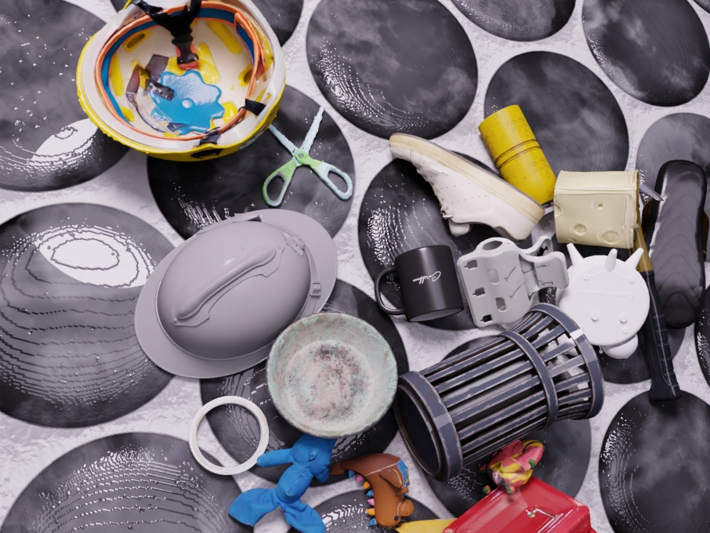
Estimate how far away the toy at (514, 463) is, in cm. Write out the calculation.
Endpoints: (493, 482), (542, 443)
Real size ≈ 8.2 cm
Size in the image = sqrt((542 - 493)^2 + (482 - 443)^2) = 63 px
Focal length ≈ 720 px
Distance = focal length * real size / size in the image = 720 * 8.2 / 63 = 93.7 cm
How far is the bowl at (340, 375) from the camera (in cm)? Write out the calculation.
Endpoints: (266, 375), (397, 375)
Real size ≈ 15.9 cm
Size in the image = 397 - 266 = 131 px
Distance = focal length * real size / size in the image = 720 * 15.9 / 131 = 87.4 cm
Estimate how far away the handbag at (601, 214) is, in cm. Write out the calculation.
Endpoints: (553, 212), (639, 211)
Real size ≈ 12.4 cm
Size in the image = sqrt((639 - 553)^2 + (212 - 211)^2) = 86 px
Distance = focal length * real size / size in the image = 720 * 12.4 / 86 = 103.8 cm
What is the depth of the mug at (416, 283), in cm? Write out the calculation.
Endpoints: (374, 284), (459, 284)
Real size ≈ 11.5 cm
Size in the image = 459 - 374 = 85 px
Distance = focal length * real size / size in the image = 720 * 11.5 / 85 = 97.4 cm
